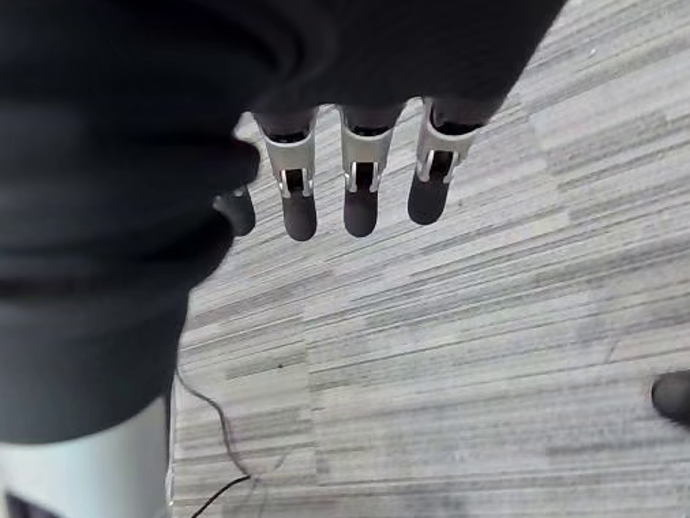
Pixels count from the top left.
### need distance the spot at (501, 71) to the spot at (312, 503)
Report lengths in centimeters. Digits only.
71.7

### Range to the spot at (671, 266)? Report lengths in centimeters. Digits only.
55.3

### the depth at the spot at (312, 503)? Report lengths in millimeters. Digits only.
660

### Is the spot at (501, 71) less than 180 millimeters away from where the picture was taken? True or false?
true

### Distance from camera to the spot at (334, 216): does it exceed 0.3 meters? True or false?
true

